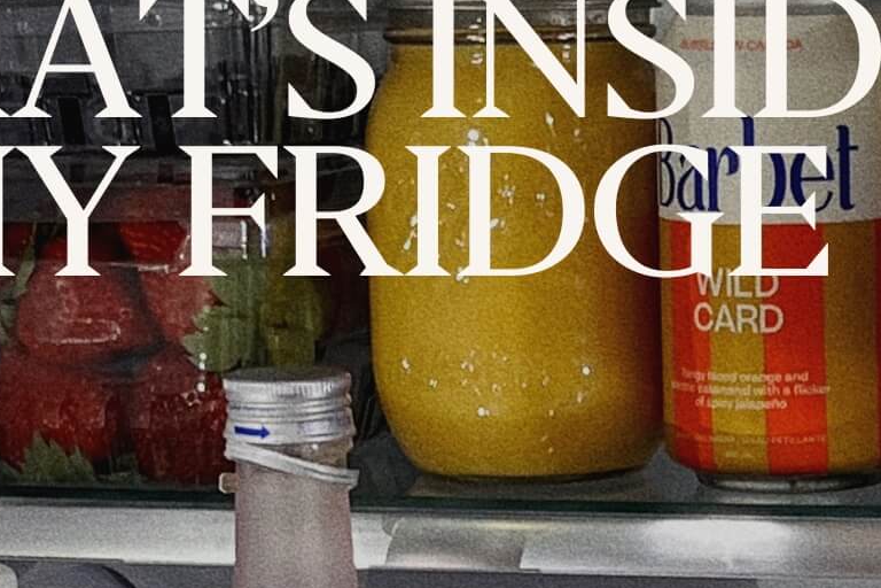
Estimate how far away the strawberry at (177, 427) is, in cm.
123.3
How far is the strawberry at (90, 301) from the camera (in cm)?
123.8
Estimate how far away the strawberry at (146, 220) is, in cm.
123.7
